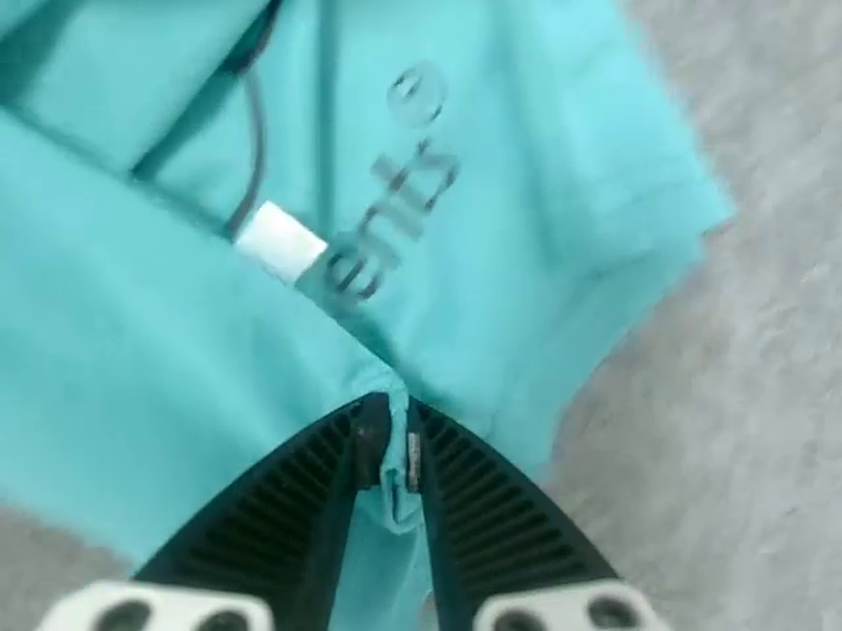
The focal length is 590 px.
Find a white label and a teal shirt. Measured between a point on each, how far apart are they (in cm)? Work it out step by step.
White label: at (282, 242), depth ≈ 12.6 cm
Teal shirt: at (199, 263), depth ≈ 12.2 cm
Offset in the image plane ≈ 1.7 cm
Depth offset = 12.6 - 12.2 = 0.4 cm
Distance = √(offset in the image plane² + depth offset²) = √(1.7² + 0.4²) = 1.7 cm
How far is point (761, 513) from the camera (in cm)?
18.7
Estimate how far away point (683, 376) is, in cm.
16.7
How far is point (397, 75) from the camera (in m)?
0.12
